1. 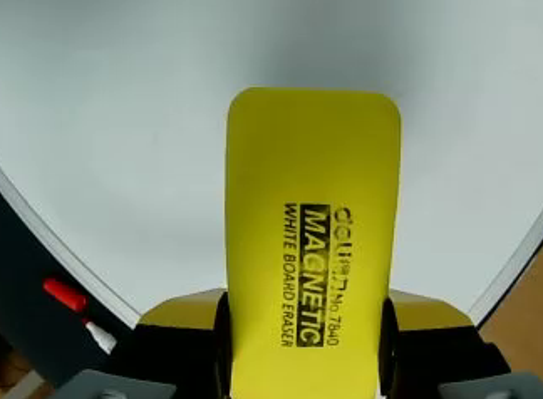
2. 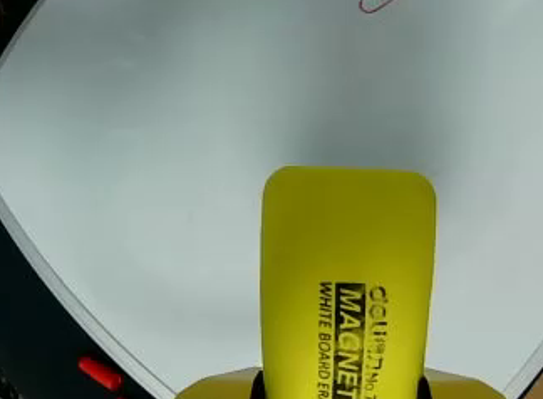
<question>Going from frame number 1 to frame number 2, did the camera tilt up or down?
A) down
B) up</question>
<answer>B</answer>
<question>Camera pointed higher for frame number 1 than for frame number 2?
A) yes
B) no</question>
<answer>B</answer>
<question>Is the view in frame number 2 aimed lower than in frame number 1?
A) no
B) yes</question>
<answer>A</answer>
